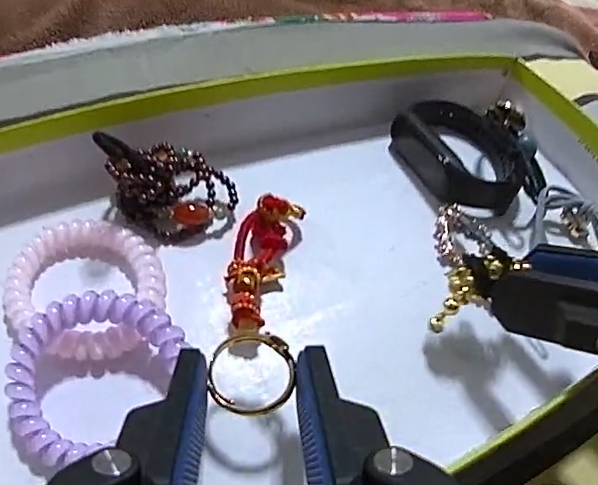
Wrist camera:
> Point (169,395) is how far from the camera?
10.0 centimeters
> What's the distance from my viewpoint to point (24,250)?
15.3 centimeters
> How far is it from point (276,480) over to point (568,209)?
16.5 centimeters
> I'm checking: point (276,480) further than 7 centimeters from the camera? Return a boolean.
True
